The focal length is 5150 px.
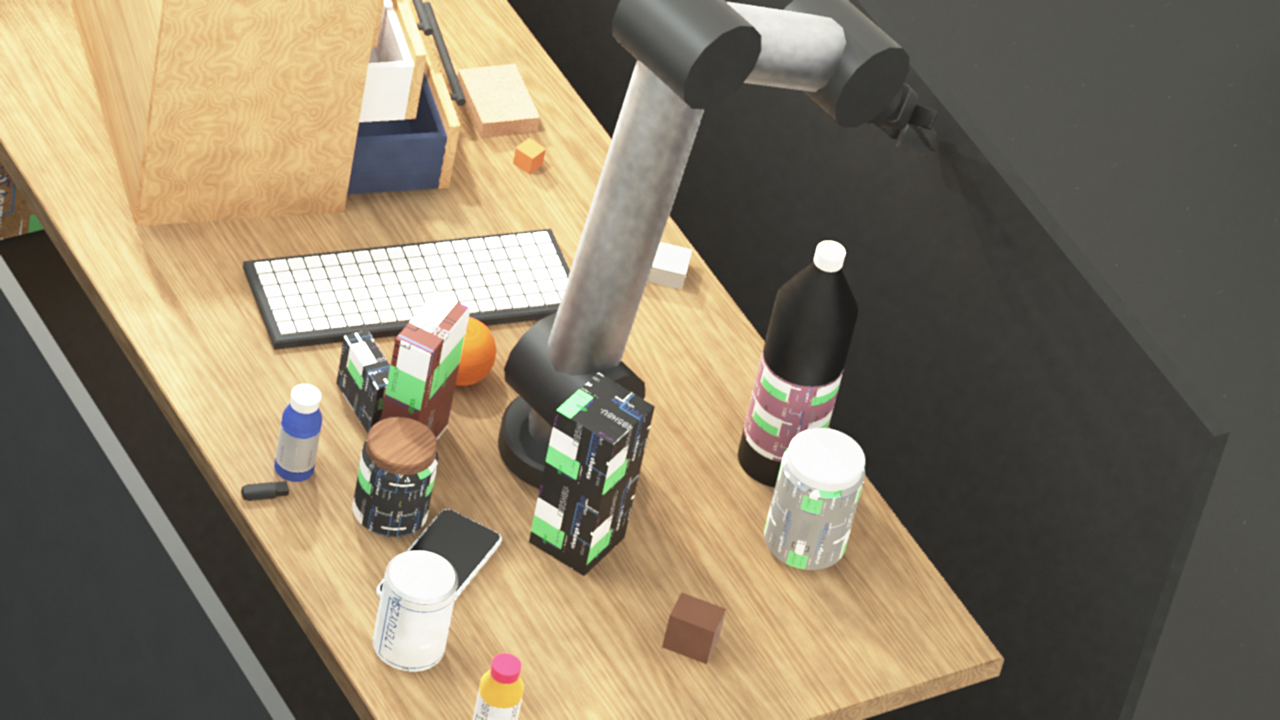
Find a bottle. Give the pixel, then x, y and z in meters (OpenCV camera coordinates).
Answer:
[500,690], at (-0.140, 0.331, 5.149)

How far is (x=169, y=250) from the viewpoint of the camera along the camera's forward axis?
222.44 inches

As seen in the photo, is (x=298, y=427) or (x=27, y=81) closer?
(x=298, y=427)

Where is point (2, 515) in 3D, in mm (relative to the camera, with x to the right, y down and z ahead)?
(-675, 165, 5455)

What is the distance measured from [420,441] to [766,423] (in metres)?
0.388

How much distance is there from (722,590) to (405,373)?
0.405m

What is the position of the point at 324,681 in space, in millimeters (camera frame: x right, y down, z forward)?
(-384, 391, 6266)

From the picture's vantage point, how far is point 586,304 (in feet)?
17.528

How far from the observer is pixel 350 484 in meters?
5.438

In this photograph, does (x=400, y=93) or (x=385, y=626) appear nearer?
(x=385, y=626)

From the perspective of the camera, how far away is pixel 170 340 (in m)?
5.549

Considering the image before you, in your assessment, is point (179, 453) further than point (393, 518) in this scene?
Yes

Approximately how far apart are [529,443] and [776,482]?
0.274 meters

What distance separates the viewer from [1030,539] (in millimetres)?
5670

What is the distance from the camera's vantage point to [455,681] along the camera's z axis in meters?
5.260

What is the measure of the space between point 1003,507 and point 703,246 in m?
0.642

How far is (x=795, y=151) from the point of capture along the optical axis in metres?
5.918

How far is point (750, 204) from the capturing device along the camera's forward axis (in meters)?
6.042
